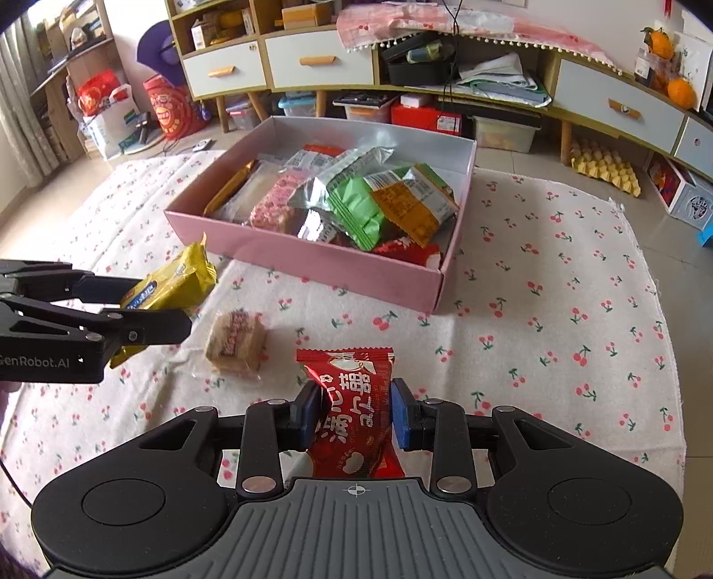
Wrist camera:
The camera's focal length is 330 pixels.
i need the depth for pixel 227,183

approx. 32.4 centimeters

What's the camera's distance to pixel 542,287?

approx. 24.0 centimeters

What distance is pixel 160,121 from the camera at?

approx. 119.1 centimeters

What is the depth value of pixel 154,298?

approx. 15.6 centimeters

What distance is pixel 403,417 from the camera at?

approx. 9.9 centimeters

